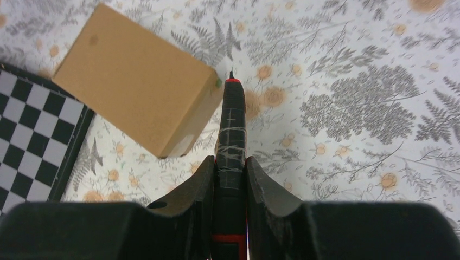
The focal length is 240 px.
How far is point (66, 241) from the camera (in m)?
0.031
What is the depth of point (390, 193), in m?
0.302
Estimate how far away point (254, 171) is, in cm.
11.3
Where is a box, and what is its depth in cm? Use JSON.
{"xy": [139, 80], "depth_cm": 27.0}
